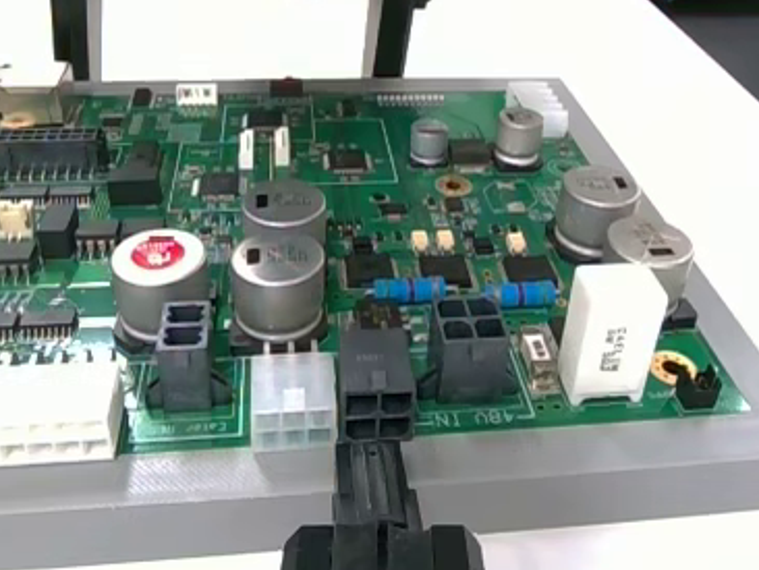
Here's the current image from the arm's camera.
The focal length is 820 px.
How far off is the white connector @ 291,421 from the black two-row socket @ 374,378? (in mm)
16 mm
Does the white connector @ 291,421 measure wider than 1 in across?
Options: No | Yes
No
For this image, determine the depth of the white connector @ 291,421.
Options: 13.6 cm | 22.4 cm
13.6 cm
